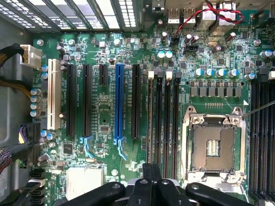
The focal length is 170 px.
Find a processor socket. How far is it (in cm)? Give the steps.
Location: (213, 147)
Opposite edges: (181, 148), (245, 149)
Size in the image = sqrt((245 - 181)^2 + (149 - 148)^2) = 64 px
Real size ≈ 7.7 cm
Distance from the camera = focal length * real size / size in the image = 170 * 7.7 / 64 = 20.5 cm
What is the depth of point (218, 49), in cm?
19.5
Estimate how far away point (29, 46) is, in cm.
19.5
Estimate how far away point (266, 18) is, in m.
0.18
